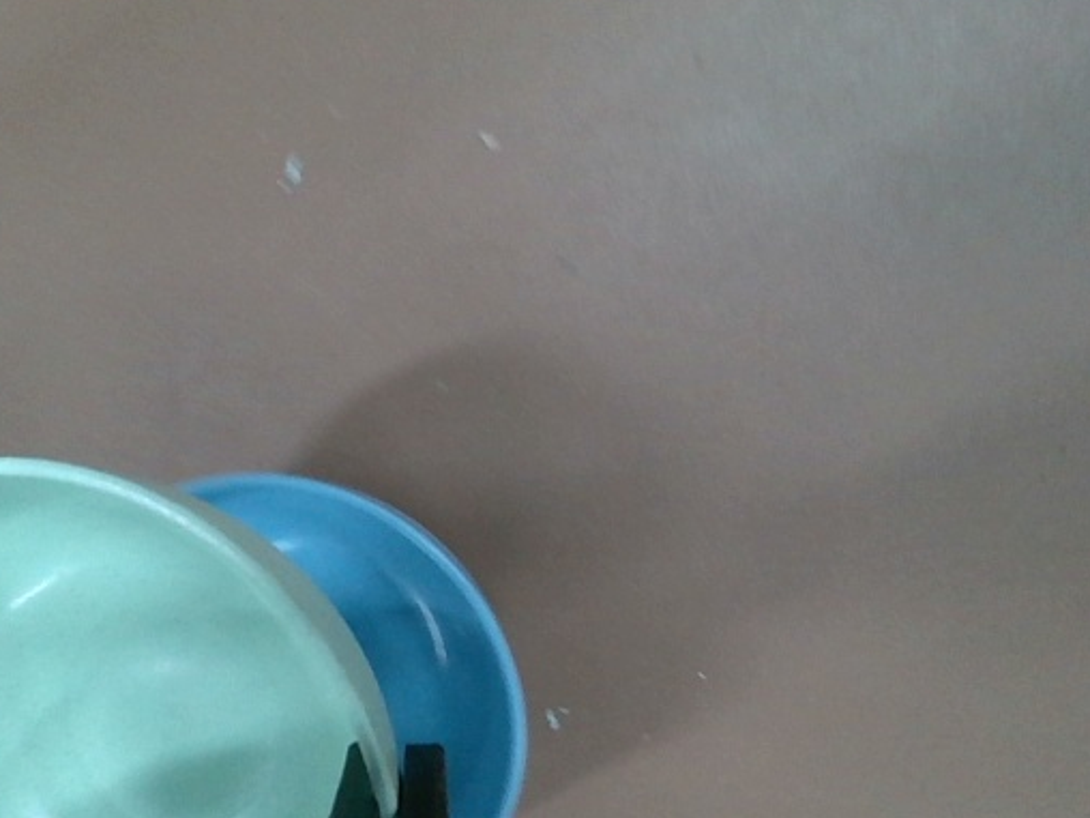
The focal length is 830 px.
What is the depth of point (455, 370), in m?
0.247
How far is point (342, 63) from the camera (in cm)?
23.7
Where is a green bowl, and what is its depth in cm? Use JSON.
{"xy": [46, 677], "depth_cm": 17.1}
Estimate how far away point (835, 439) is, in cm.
23.6
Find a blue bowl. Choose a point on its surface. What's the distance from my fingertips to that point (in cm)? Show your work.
Where the fingertips would meet: at (399, 789), depth ≈ 16.4 cm
Blue bowl: at (432, 638), depth ≈ 22.9 cm
Ahead = object depth - fingertip depth = 22.9 - 16.4 = 6.5 cm
Right of the fingertips ≈ 0.5 cm
Down from the fingertips ≈ -1.8 cm
Straight-line distance = √(ahead² + right² + down²) = √(6.5² + 0.5² + (-1.8)²) = 6.8 cm
